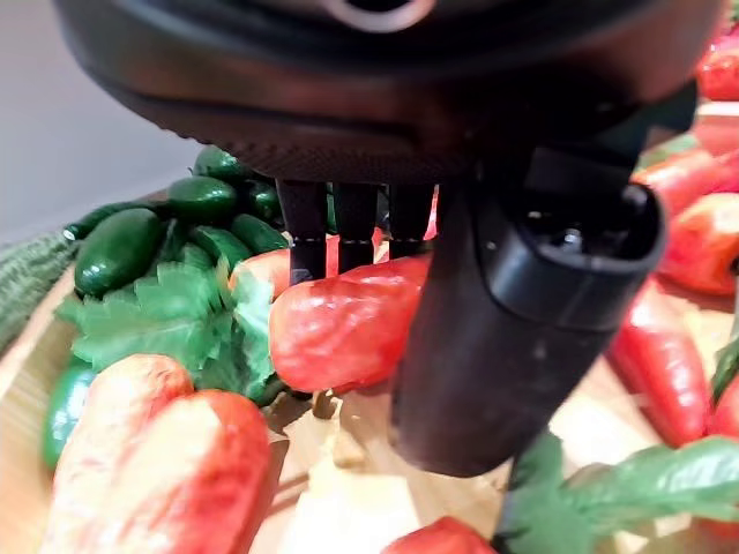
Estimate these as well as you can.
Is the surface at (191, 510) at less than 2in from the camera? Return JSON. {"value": false}
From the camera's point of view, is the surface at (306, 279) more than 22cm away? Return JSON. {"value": false}
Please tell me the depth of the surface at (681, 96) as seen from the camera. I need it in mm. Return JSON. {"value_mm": 49}
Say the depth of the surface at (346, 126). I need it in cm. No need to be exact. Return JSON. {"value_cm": 5}
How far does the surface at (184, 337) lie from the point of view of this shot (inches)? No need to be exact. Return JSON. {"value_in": 6}
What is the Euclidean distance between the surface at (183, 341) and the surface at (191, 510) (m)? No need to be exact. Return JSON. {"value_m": 0.11}
